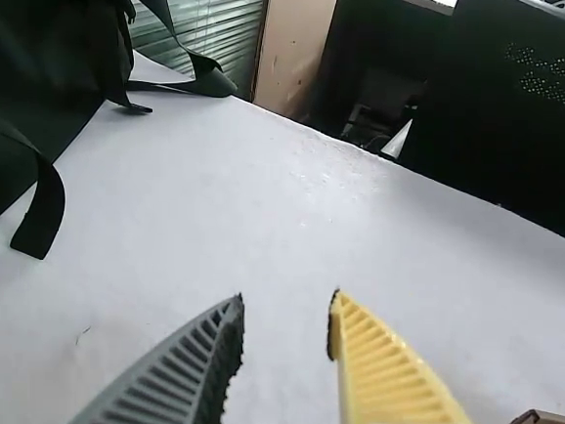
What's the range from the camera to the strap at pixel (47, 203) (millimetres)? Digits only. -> 314
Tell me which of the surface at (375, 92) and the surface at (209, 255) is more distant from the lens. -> surface at (375, 92)
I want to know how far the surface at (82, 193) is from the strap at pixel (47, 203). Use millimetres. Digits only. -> 41
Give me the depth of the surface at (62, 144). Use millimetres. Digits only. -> 389
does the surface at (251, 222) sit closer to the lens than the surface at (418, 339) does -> no
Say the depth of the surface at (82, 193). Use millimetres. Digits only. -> 353
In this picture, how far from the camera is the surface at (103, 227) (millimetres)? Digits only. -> 330
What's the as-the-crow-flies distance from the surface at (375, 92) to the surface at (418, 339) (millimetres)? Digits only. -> 1385
